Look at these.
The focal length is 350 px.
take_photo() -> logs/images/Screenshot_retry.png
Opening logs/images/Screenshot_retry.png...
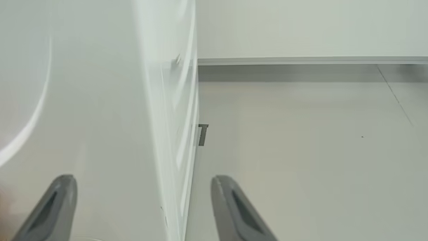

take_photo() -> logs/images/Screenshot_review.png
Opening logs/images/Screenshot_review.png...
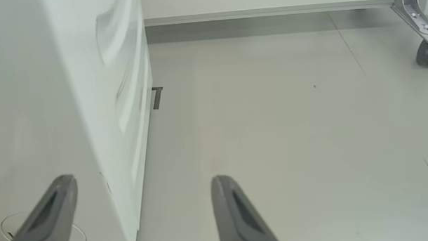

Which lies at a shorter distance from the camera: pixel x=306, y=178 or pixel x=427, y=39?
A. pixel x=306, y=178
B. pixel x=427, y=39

A.

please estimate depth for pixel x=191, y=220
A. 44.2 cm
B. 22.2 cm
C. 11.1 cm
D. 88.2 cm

A.

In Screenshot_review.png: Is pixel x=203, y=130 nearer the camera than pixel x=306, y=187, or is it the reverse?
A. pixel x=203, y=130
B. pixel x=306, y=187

B.

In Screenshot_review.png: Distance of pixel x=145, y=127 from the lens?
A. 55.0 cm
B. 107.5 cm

A.

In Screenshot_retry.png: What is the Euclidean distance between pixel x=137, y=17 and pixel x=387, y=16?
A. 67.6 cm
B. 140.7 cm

A.

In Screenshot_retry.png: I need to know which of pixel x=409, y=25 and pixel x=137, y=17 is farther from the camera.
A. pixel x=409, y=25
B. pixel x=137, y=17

A.

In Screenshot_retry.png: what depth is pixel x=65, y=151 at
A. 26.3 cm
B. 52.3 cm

A.

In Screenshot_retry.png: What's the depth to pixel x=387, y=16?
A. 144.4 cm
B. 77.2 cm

B.

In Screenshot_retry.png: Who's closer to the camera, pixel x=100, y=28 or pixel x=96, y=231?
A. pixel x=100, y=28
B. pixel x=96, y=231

A.

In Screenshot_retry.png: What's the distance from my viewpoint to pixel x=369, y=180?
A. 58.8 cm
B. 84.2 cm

A.

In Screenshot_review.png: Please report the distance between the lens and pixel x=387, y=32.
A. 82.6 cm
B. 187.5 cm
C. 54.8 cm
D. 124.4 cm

A.

